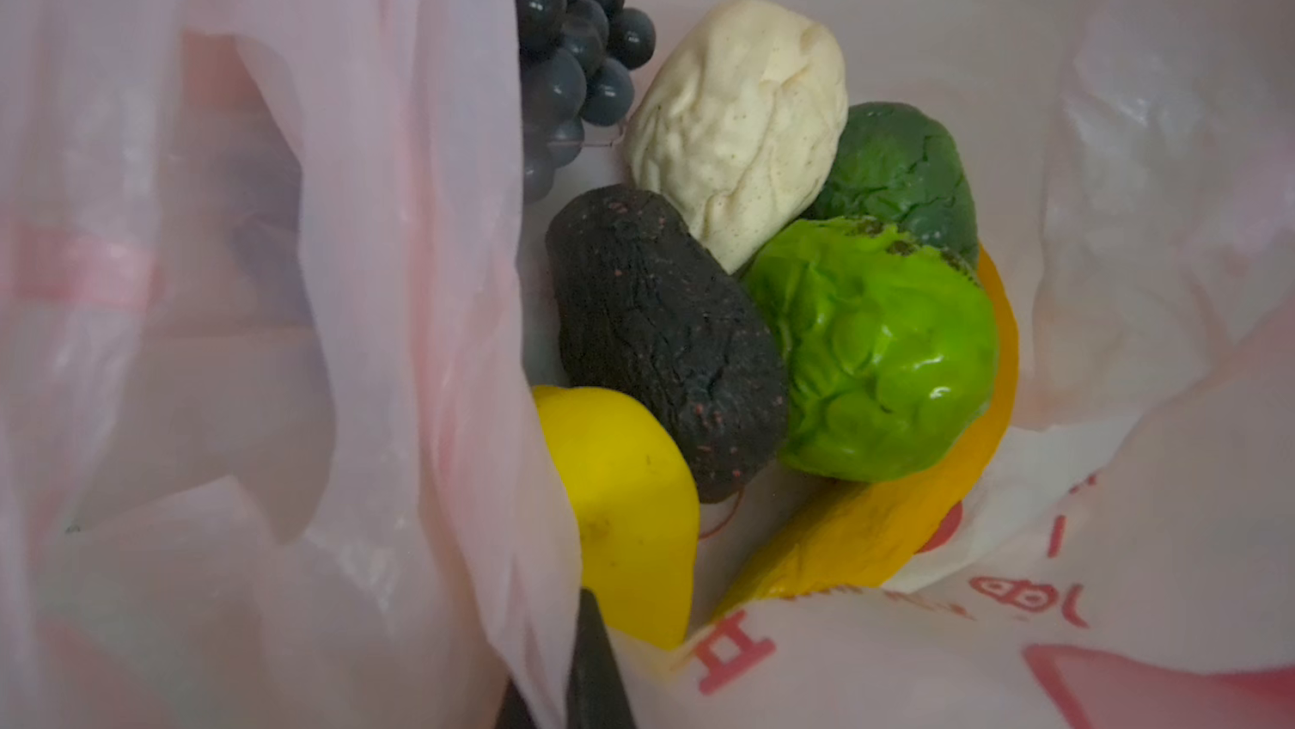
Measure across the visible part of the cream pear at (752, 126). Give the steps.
Real size: about 6.0 cm
Opposite edges: (673, 51), (820, 191)
Size in the image = sqrt((820 - 673)^2 + (191 - 51)^2) = 203 px
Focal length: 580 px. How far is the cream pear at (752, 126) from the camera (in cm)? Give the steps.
Depth = focal length * real size / size in the image = 580 * 6.0 / 203 = 17.1 cm
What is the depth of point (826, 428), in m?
0.15
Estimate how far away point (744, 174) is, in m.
0.17
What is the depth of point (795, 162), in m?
0.17
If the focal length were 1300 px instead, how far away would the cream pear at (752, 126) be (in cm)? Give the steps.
Depth = focal length * real size / size in the image = 1300 * 6.0 / 203 = 38.4 cm
